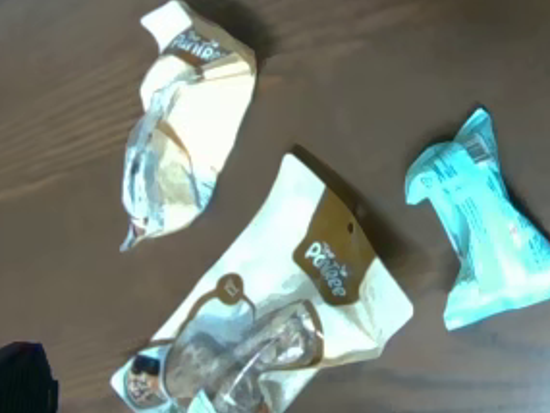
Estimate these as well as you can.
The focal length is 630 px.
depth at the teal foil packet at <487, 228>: 366 millimetres
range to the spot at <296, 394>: 462 millimetres
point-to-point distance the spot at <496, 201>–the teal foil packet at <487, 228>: 17 millimetres
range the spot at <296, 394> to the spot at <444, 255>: 147 millimetres
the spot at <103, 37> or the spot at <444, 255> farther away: The spot at <103, 37>
